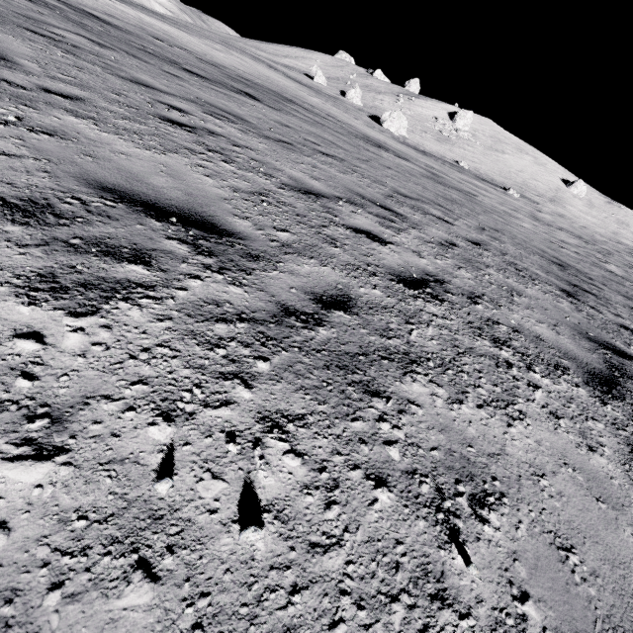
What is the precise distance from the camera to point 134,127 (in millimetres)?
3740

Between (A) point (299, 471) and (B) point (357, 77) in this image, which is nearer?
(A) point (299, 471)

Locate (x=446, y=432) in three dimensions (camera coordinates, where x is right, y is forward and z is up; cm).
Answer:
(71, 172, -63)

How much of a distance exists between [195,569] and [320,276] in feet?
6.71

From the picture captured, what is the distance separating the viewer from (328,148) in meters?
8.80

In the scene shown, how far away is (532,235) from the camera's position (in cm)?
1397

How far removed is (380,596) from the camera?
1021mm

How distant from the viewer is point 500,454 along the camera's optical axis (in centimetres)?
176

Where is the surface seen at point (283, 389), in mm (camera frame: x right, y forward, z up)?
(-159, 1518, -349)

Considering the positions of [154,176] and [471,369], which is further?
[154,176]

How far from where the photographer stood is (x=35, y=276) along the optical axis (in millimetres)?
1516

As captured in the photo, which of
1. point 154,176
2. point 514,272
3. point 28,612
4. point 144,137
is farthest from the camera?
point 514,272

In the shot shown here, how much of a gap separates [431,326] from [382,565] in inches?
75.7

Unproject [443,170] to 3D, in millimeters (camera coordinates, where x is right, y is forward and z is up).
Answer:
(9650, 24031, 11077)

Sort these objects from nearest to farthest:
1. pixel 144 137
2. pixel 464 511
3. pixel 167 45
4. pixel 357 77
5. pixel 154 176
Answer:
pixel 464 511 → pixel 154 176 → pixel 144 137 → pixel 167 45 → pixel 357 77

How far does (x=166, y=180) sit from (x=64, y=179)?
33.4 inches

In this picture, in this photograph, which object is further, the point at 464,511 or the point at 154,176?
the point at 154,176

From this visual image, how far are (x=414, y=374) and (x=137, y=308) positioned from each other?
1.65m

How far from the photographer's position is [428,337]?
251cm

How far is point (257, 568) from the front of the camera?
97 cm

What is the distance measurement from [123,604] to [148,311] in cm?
115

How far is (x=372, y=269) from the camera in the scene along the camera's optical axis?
320 centimetres

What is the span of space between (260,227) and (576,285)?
8.41 m
